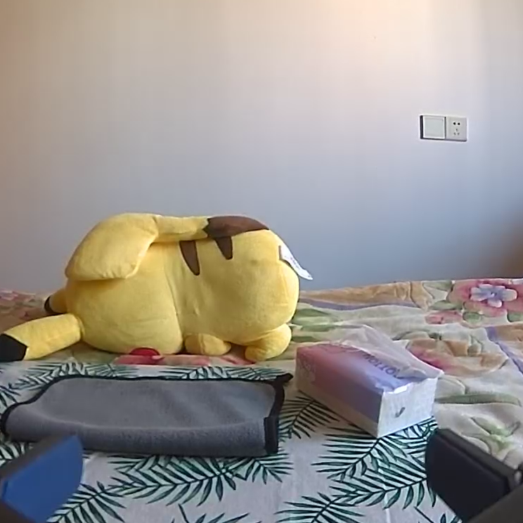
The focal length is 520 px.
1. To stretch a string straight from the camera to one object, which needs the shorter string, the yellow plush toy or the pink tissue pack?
the pink tissue pack
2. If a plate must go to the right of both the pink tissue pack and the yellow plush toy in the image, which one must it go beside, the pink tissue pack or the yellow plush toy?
the pink tissue pack
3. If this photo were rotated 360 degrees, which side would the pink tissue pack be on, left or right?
right
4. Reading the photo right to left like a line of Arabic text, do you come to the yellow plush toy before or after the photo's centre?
after
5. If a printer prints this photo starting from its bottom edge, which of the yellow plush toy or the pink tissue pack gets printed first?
the pink tissue pack
